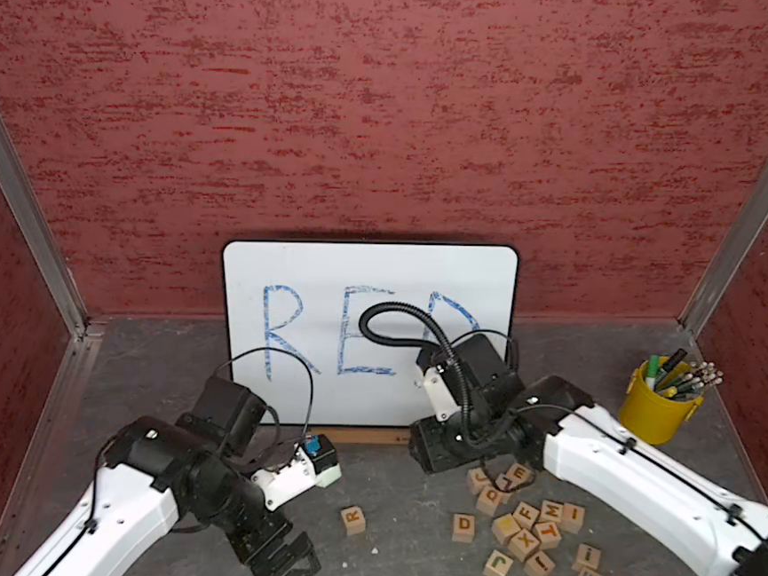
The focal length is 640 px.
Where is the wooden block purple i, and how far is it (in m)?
(540, 564), 0.901 m
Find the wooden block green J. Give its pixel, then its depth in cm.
(498, 563), 90.1 cm
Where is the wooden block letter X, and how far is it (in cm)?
(522, 545), 91.5 cm
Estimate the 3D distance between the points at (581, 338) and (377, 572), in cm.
60.8
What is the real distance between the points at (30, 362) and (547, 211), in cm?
91.9
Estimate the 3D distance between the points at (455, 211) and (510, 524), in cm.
51.7
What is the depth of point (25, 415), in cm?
110.8
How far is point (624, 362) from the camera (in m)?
1.178
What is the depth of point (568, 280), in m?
1.195
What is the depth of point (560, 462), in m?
0.576
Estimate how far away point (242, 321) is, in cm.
93.8
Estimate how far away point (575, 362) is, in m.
1.179
